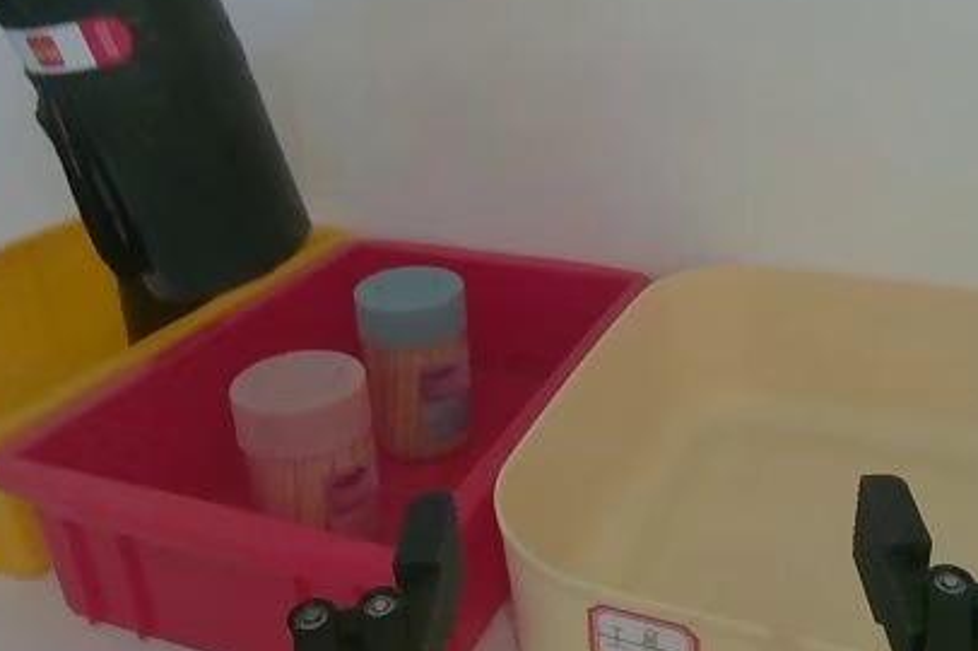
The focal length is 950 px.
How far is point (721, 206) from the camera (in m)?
0.473
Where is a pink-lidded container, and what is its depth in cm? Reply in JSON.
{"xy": [302, 401], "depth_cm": 34.0}
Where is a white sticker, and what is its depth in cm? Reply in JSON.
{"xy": [646, 647], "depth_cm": 25.5}
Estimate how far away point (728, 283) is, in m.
0.470
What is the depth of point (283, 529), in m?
0.296
